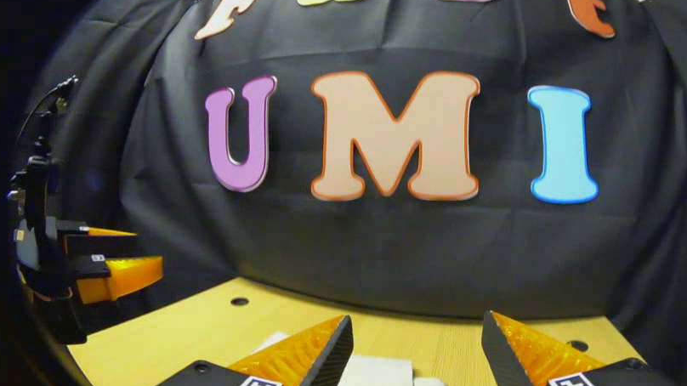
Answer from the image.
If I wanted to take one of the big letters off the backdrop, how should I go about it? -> Peel it gently from the edges
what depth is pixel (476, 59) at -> 47 centimetres.
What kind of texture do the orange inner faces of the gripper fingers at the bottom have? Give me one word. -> Ridged
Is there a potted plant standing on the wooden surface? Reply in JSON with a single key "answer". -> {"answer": "no"}
